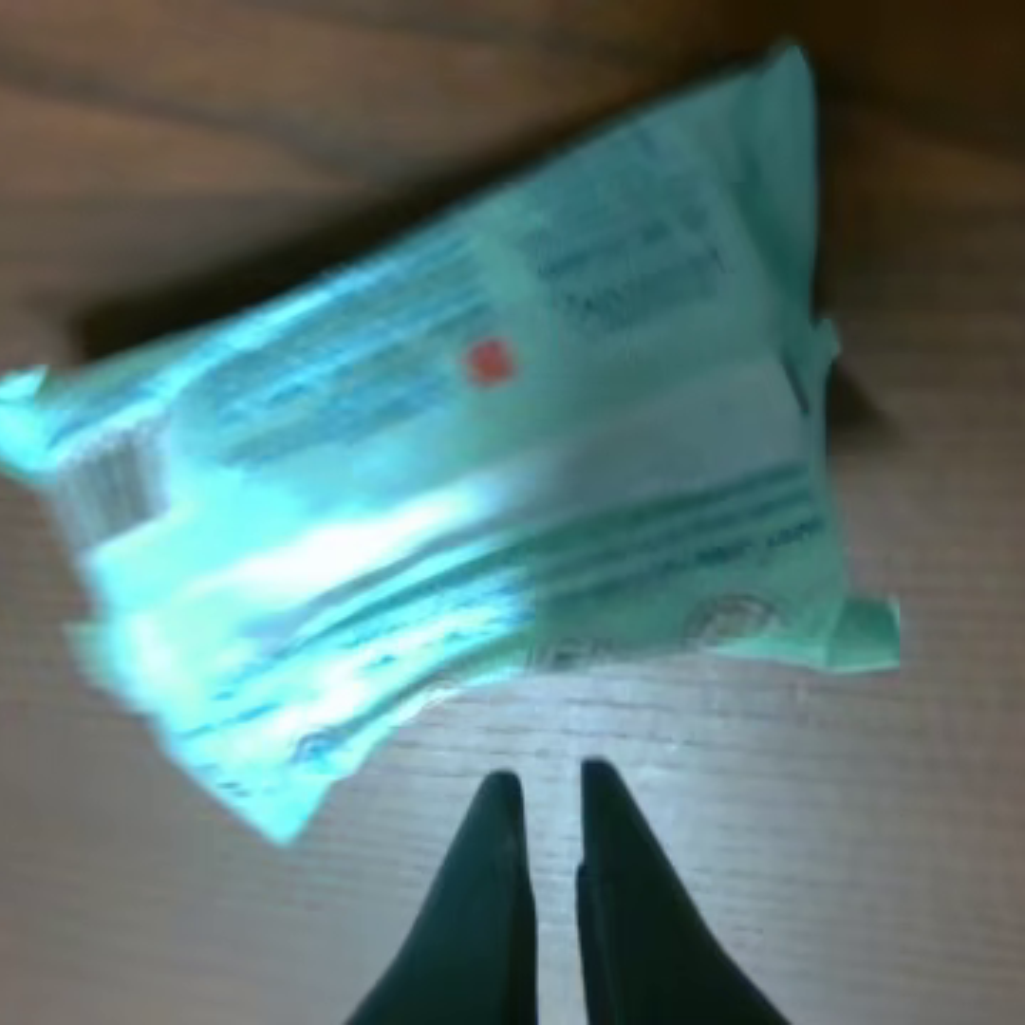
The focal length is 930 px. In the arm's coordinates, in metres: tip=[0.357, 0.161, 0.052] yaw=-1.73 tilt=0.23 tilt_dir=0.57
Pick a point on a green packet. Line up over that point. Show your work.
Green packet: pixel (451, 542)
Going straight down, the gripper lands at: (584, 625)
Error right in the picture ≈ -0.014 m
Error up in the picture ≈ 0.024 m
Picture right, in the arm's axes = (cos(yaw), sin(yaw)) = (cos(-1.73), sin(-1.73)) = (-0.159, -0.987)
Picture up, in the arm's axes = (-sin(yaw), cos(yaw)) = (0.987, -0.159)
Move = error right × picture right + error up × picture up = -0.014 × (-0.159, -0.987) + 0.024 × (0.987, -0.159) = (0.026, 0.010) m
Target = tip + move = (0.357, 0.161) + (0.026, 0.010) = (0.383, 0.171) m
Distance to move = √(0.026² + 0.010²) = 0.028 m
Lined up before moving (within 0.02 m)? 0.028 ≥ 0.02, so no
